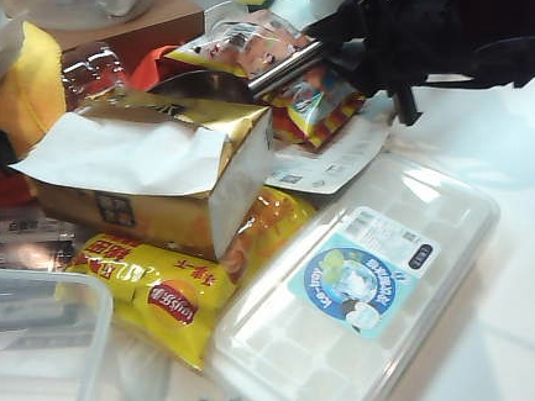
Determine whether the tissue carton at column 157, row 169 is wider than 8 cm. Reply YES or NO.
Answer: YES
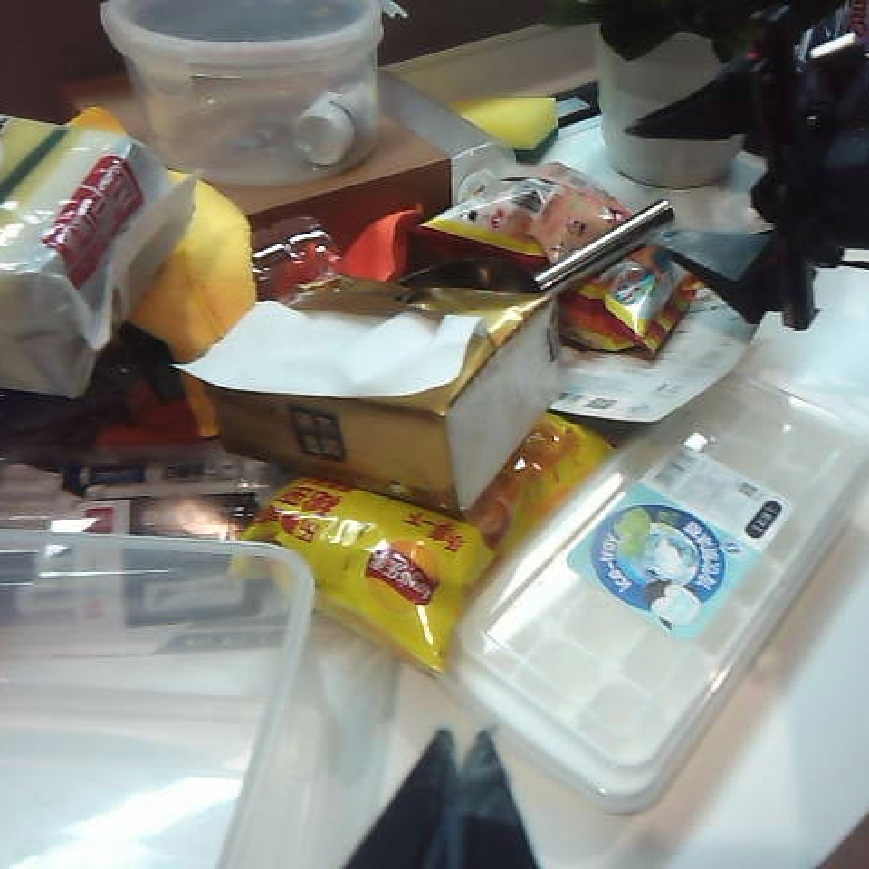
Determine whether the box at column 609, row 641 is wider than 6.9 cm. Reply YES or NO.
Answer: YES
